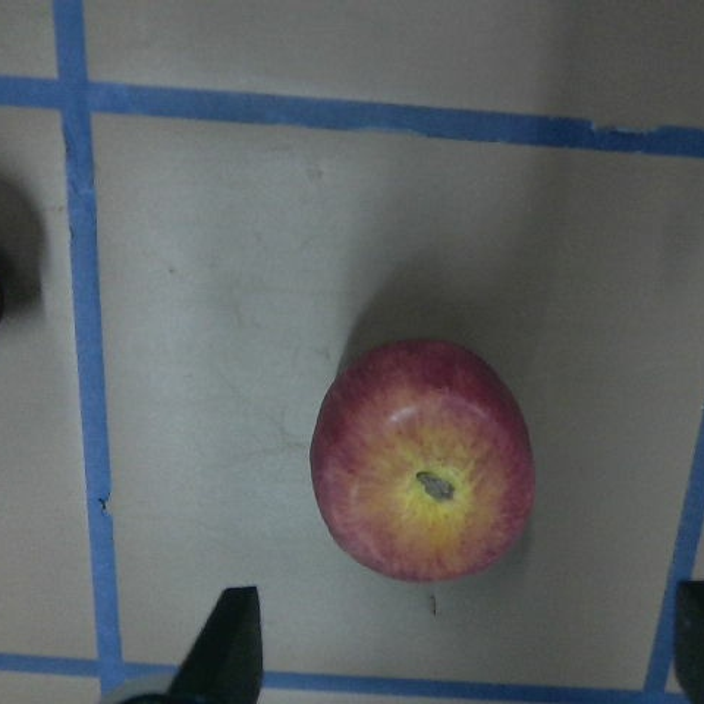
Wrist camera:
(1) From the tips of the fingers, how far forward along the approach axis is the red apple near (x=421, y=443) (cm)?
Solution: Close to 4.3 centimeters.
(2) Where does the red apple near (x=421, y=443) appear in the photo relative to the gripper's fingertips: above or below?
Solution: In the photo, the red apple near (x=421, y=443) is above the gripper's fingertips.
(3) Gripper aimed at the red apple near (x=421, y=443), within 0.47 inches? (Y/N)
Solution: N
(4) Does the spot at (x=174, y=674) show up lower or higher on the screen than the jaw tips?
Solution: In the image, the spot at (x=174, y=674) appears lower than the jaw tips.
